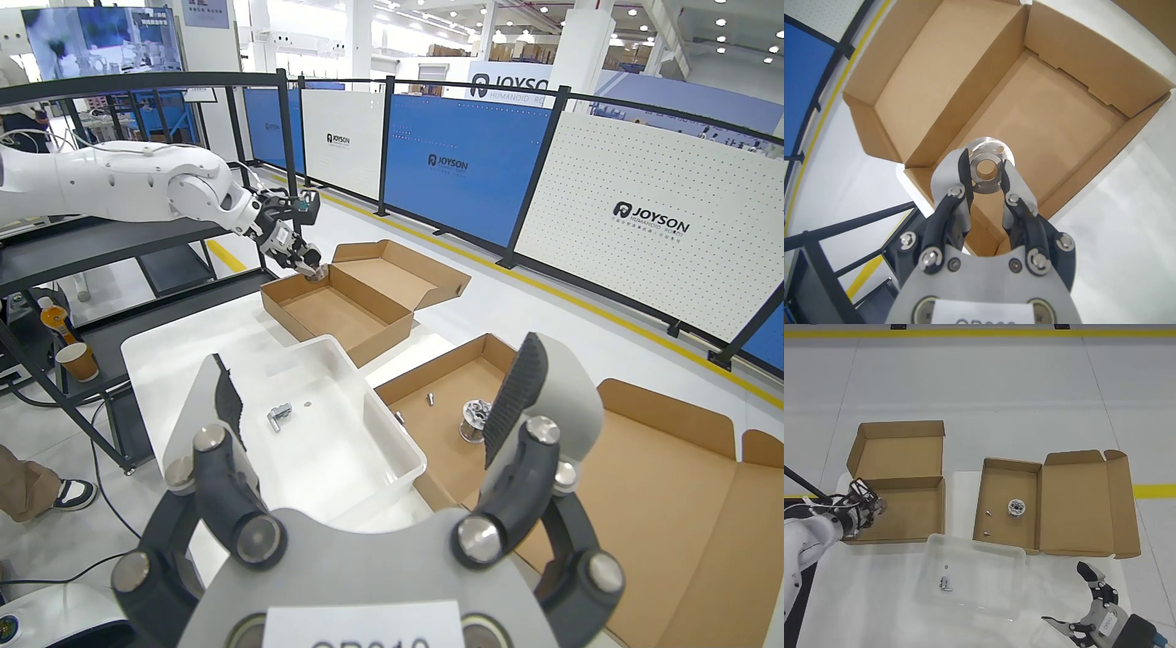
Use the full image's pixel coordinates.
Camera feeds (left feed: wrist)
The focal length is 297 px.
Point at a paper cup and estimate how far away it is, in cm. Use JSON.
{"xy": [79, 361], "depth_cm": 72.5}
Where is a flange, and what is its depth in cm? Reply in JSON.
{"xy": [315, 269], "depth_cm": 63.6}
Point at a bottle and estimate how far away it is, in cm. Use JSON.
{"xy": [53, 319], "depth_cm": 71.9}
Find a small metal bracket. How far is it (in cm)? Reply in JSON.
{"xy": [280, 416], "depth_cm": 49.9}
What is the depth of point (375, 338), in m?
0.605
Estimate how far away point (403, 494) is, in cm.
40.7
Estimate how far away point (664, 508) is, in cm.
32.0
